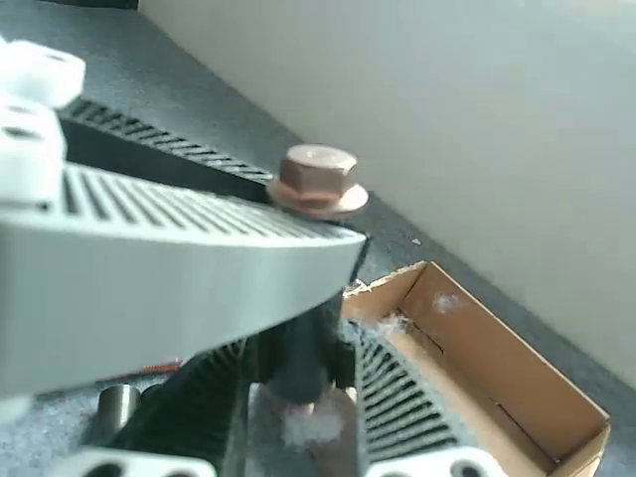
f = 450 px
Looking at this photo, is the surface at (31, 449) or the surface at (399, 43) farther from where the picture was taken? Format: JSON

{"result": "surface at (399, 43)"}

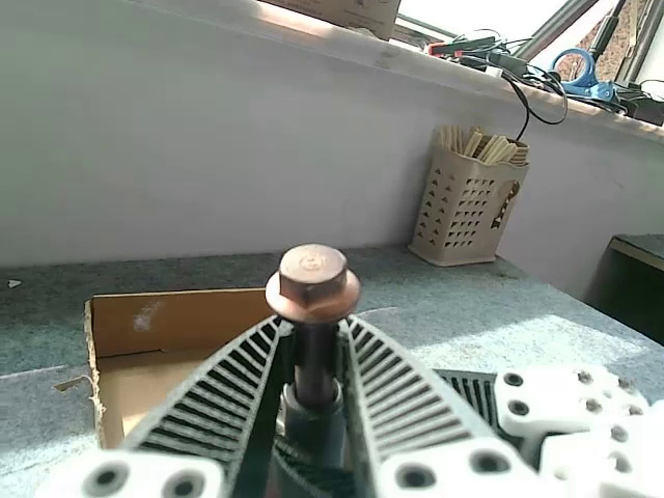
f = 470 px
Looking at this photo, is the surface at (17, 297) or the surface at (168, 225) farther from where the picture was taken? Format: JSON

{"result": "surface at (168, 225)"}

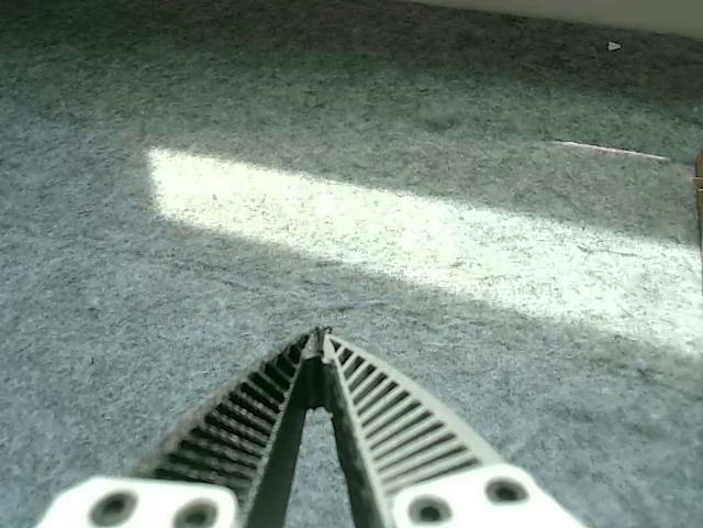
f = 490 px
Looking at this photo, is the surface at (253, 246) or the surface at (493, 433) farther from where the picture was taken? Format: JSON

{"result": "surface at (253, 246)"}

